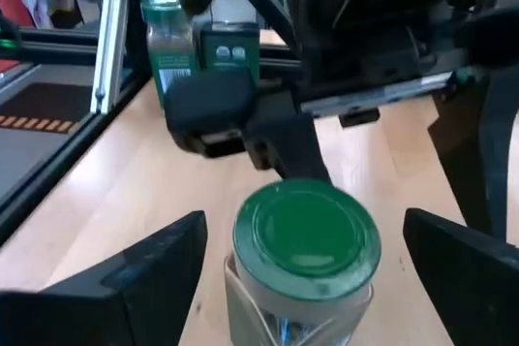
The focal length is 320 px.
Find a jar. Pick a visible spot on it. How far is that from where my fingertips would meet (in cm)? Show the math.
Where the fingertips would meet: pixel (304, 228), depth ~ 10.9 cm
Jar: pixel (169, 27), depth ~ 28.0 cm
Forward = object depth - fingertip depth = 28.0 - 10.9 = 17.1 cm
Right of the fingertips ~ -10.3 cm
Down from the fingertips ~ -15.0 cm
Total distance = sqrt(forward**2 + right**2 + down**2) = sqrt(17.1**2 + (-10.3)**2 + (-15.0)**2) = 25.0 cm
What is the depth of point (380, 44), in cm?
13.2
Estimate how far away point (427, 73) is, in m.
0.144
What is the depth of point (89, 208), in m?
0.235
